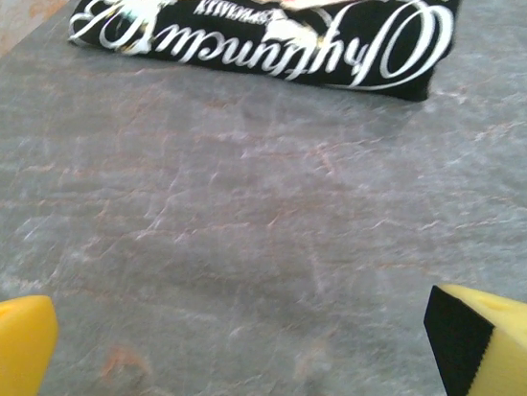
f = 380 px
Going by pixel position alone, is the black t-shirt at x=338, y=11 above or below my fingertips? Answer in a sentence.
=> In the camera image, the black t-shirt at x=338, y=11 is above the fingertips.
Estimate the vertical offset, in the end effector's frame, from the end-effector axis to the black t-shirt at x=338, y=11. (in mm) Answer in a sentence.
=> For the arm to point straight at the black t-shirt at x=338, y=11, its up/down shift in the end effector's frame is 58 mm up.
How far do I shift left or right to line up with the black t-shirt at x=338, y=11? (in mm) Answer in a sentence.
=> Relative to the jaws, the side-to-side position of the black t-shirt at x=338, y=11 is 56 mm right.
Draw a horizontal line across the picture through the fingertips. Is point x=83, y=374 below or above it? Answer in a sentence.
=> In the picture, point x=83, y=374 is below the fingertips.
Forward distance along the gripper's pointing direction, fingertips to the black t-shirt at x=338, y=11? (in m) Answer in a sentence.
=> In the gripper's forward direction, the gap from the tips to the black t-shirt at x=338, y=11 measures 0.165 m.
